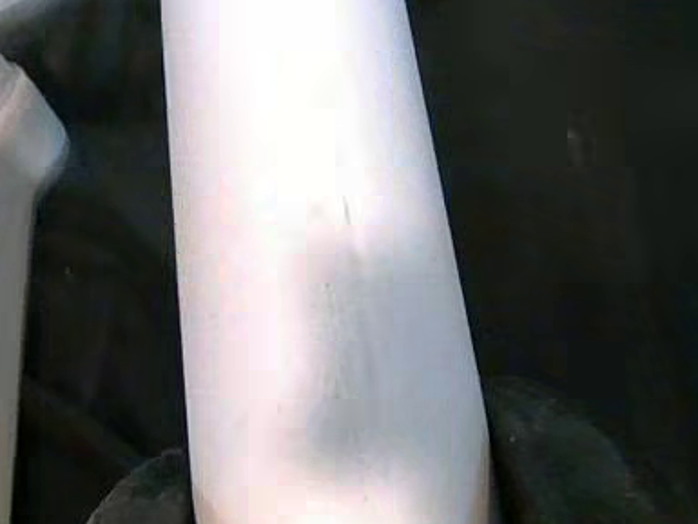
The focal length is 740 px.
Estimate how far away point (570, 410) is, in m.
0.080
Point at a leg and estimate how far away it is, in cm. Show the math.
Pixel: (296, 207)
Opposite edges: (185, 383), (474, 355)
Apparent size = sqrt((474 - 185)^2 + (383 - 355)^2) = 290 px
True size: about 3.4 cm
Depth = focal length * true size / apparent size = 740 * 3.4 / 290 = 8.7 cm
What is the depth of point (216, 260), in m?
0.090
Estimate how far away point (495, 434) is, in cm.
8.1
